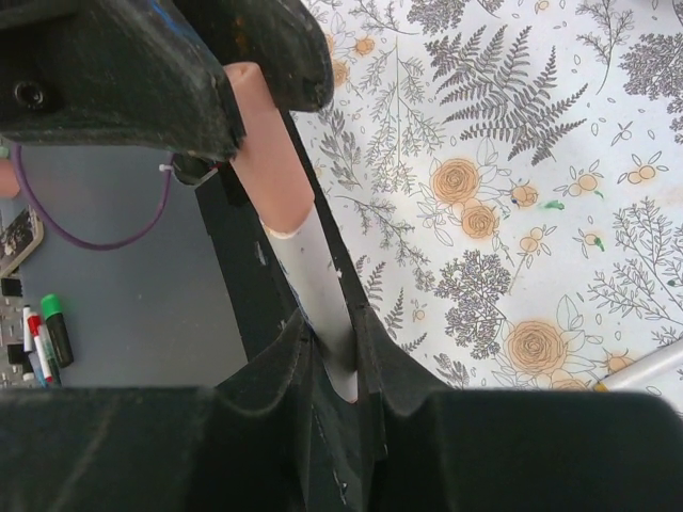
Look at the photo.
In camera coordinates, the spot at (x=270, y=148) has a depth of 7.6 centimetres.
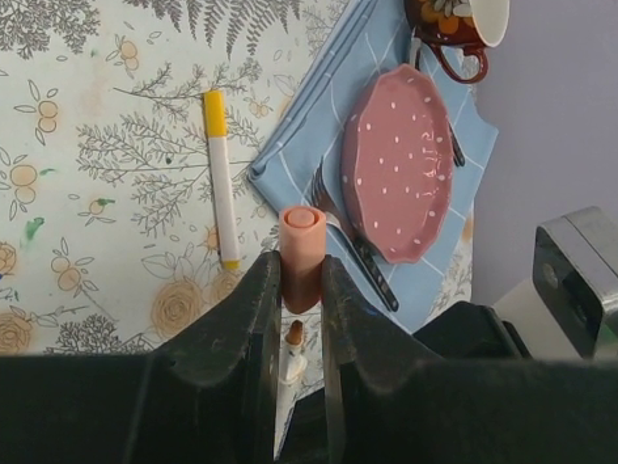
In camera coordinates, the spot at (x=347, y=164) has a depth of 44.3 centimetres.
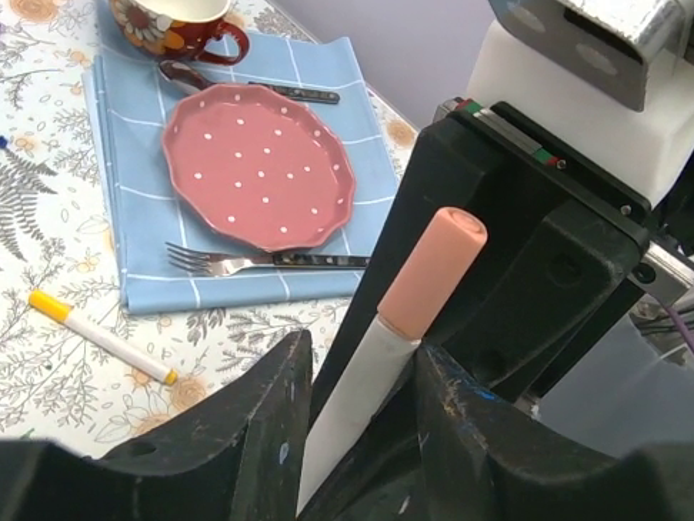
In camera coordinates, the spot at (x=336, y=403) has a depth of 15.4 centimetres.
